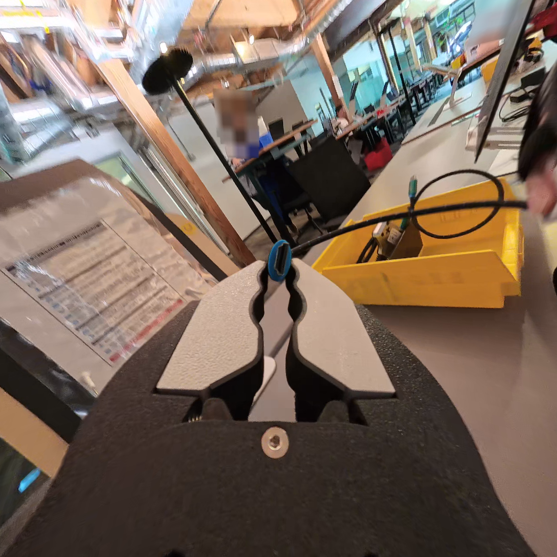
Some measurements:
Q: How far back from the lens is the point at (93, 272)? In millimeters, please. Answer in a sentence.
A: The camera is separated from the point at (93, 272) by 326 millimeters.
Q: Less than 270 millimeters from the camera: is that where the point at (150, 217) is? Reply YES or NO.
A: NO
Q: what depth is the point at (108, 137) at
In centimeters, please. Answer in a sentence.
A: The distance between the lens and the point at (108, 137) is 341.9 centimeters.
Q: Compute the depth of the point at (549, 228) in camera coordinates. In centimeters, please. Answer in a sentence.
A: The camera is separated from the point at (549, 228) by 37.6 centimeters.
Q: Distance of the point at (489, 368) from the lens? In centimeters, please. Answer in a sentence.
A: The point at (489, 368) has a depth from the camera of 26.4 centimeters.
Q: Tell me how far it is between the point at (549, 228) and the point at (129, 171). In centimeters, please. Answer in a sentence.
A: As the crow flies, the point at (549, 228) to the point at (129, 171) is 460.8 centimeters.
